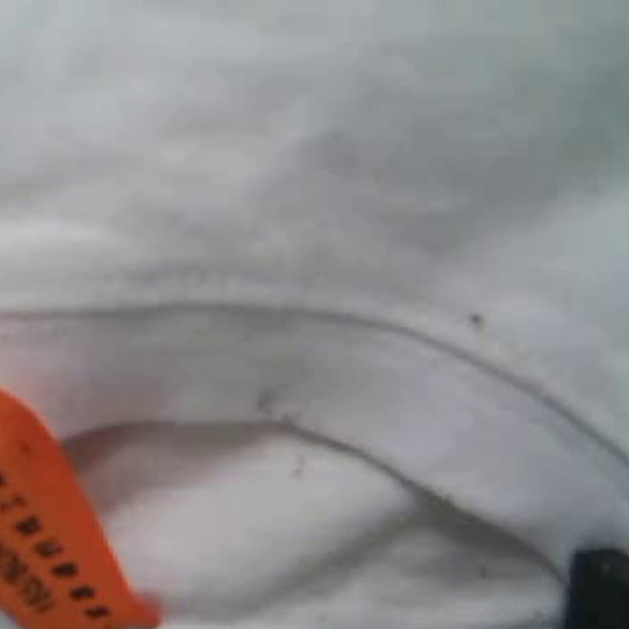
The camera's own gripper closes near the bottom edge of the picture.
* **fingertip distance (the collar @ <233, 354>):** 3.9 centimetres
